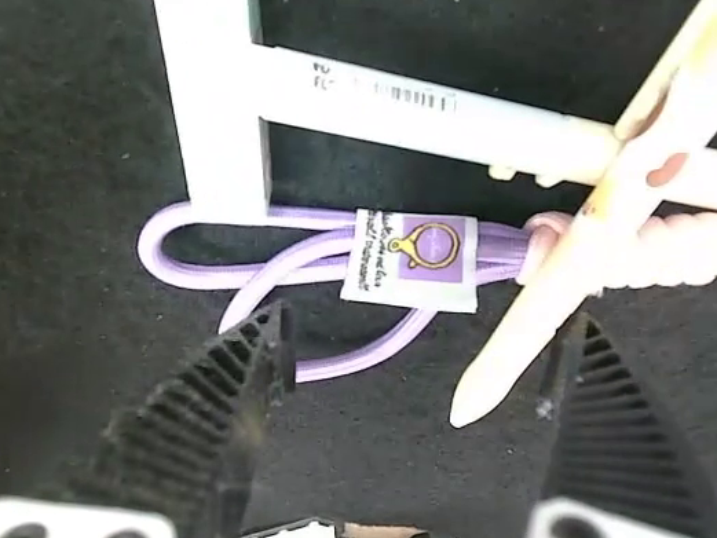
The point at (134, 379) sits 20.6cm from the camera.
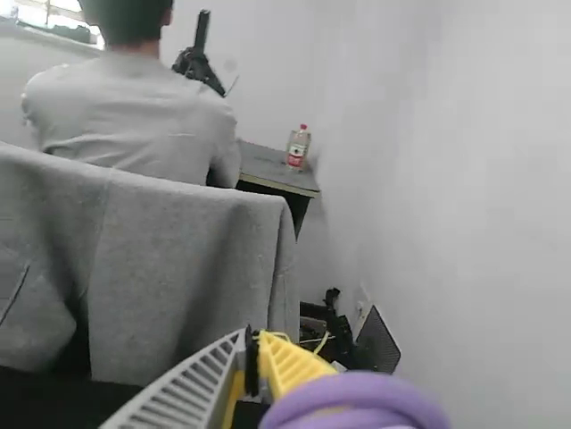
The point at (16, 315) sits 57.8cm from the camera.
